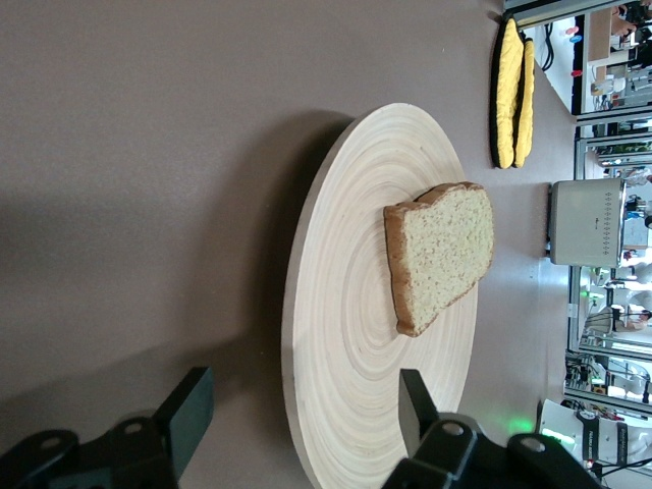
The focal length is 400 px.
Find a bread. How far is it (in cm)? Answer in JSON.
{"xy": [440, 255], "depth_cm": 35.9}
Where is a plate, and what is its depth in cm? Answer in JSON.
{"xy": [346, 336], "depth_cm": 28.8}
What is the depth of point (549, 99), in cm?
110.7
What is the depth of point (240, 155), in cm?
22.2
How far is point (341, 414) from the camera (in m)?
0.272
